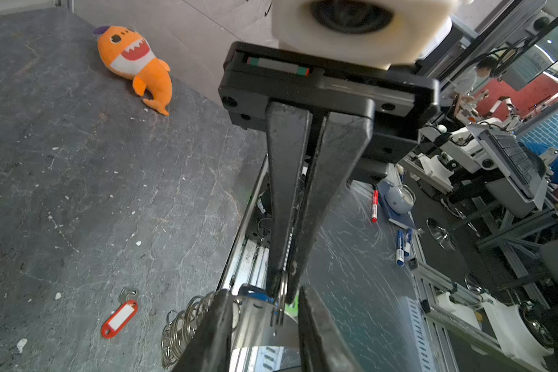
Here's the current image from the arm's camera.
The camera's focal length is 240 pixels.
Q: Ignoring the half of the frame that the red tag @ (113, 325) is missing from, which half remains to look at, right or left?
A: Left
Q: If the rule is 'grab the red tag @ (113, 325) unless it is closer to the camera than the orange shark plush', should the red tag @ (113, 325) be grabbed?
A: No
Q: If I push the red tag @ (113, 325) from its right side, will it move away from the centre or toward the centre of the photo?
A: Away from the centre
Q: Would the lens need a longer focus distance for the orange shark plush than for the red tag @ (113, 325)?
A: Yes
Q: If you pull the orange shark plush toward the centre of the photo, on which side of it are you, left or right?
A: Right
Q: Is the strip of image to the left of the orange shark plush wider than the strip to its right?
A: No
